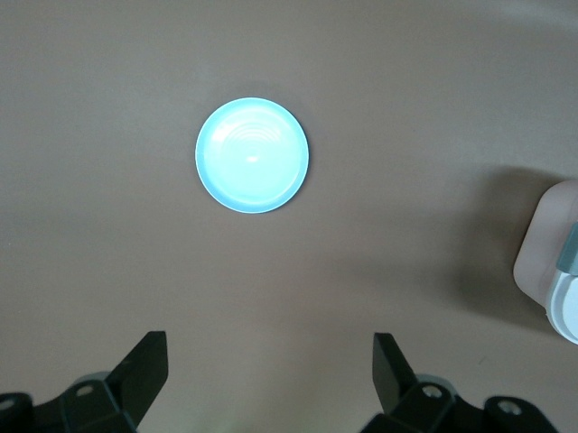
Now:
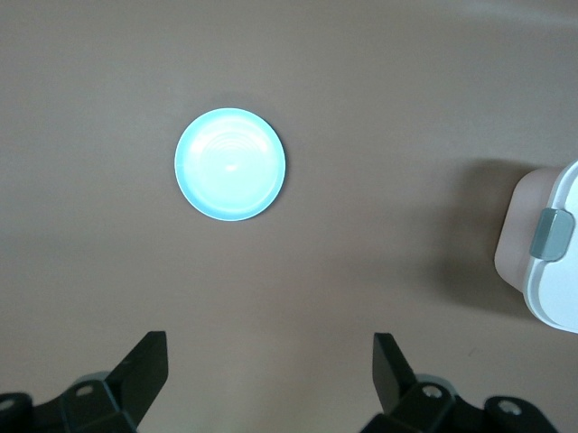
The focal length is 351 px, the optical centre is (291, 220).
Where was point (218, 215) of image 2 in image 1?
[236, 206]
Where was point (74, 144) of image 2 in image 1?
[94, 125]
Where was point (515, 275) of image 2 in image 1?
[536, 287]
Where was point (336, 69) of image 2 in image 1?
[367, 65]
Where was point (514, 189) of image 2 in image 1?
[540, 199]
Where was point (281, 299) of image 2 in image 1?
[293, 295]
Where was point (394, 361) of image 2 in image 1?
on the gripper
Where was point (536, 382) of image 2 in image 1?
[545, 396]
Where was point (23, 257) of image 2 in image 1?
[36, 236]
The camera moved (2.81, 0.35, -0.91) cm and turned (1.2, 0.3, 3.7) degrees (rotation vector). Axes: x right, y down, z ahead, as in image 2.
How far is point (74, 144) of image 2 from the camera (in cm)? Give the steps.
Match in image 1: (94, 125)
Lens distortion: small
Without the rotation = (94, 125) rotated by (-1.2, -0.3, -3.7) degrees = (87, 145)
Disparity in x = 87 − 74 = 13 px
Pixels from centre = 87 − 291 = -204 px
Depth = (focal length × move right − pixels from centre × move ahead) / disparity = (351 × 2.81 − (-204) × (-0.91)) / 13 = (986.31 − 185.64) / 13 = 800.67 / 13 = 61.6 cm
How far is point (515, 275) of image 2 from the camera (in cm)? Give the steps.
Match in image 1: (536, 287)
Lens distortion: small
Without the rotation = (536, 287) rotated by (-1.2, -0.3, -3.7) degrees = (538, 278)
Disparity in x = 538 − 515 = 23 px
Pixels from centre = 538 − 291 = 247 px
Depth = (focal length × move right − pixels from centre × move ahead) / disparity = (351 × 2.81 − 247 × (-0.91)) / 23 = (986.31 − (-224.77)) / 23 = 1211.08 / 23 = 52.7 cm
